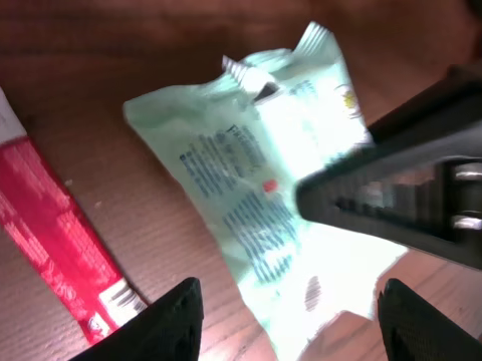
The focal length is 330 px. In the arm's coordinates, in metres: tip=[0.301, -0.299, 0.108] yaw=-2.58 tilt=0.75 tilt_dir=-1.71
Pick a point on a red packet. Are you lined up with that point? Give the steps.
Red packet: at (28, 200)
Where the gripper would land if lowered straight down: (234, 273)
Error right in the picture: about -0.075 m
Error up in the picture: about 0.029 m
Picture right, in the arm's axes = (cos(yaw), sin(yaw)) = (cos(-2.58), sin(-2.58)) = (-0.846, -0.533)
Picture up, in the arm's axes = (-sin(yaw), cos(yaw)) = (0.533, -0.846)
Move = error right * picture right + error up * picture up = -0.075 * (-0.846, -0.533) + 0.029 * (0.533, -0.846) = (0.079, 0.015) m
Goal = tip + move = (0.301, -0.299) + (0.079, 0.015) = (0.380, -0.284) m
Length of the move = sqrt(0.079^2 + 0.015^2) = 0.080 m
Lined up (within 0.02 m)? 0.080 >= 0.02, so no
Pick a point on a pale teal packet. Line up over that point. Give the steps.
Pale teal packet: at (242, 131)
Where the gripper would land if lowered straight down: (234, 273)
Error right in the picture: about -0.005 m, ignoring height (the point only appears right of the landing spot because of the viewpoint)
Error up in the picture: about 0.053 m
Picture right, in the arm's axes = (cos(yaw), sin(yaw)) = (cos(-2.58), sin(-2.58)) = (-0.846, -0.533)
Picture up, in the arm's axes = (-sin(yaw), cos(yaw)) = (0.533, -0.846)
Move = error right * picture right + error up * picture up = -0.005 * (-0.846, -0.533) + 0.053 * (0.533, -0.846) = (0.032, -0.042) m
Goal = tip + move = (0.301, -0.299) + (0.032, -0.042) = (0.333, -0.341) m
Length of the move = sqrt(0.032^2 + (-0.042)^2) = 0.053 m
Lined up before the move (within 0.02 m)? 0.053 >= 0.02, so no
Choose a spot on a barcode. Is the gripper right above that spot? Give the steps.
Barcode: at (124, 305)
Where the gripper would land if lowered straight down: (234, 273)
Error right in the picture: about -0.033 m
Error up in the picture: about -0.024 m
Picture right, in the arm's axes = (cos(yaw), sin(yaw)) = (cos(-2.58), sin(-2.58)) = (-0.846, -0.533)
Picture up, in the arm's axes = (-sin(yaw), cos(yaw)) = (0.533, -0.846)
Move = error right * picture right + error up * picture up = -0.033 * (-0.846, -0.533) + (-0.024) * (0.533, -0.846) = (0.015, 0.038) m
Goal = tip + move = (0.301, -0.299) + (0.015, 0.038) = (0.316, -0.261) m
Length of the move = sqrt(0.015^2 + 0.038^2) = 0.041 m
Lined up (within 0.02 m)? 0.041 >= 0.02, so no
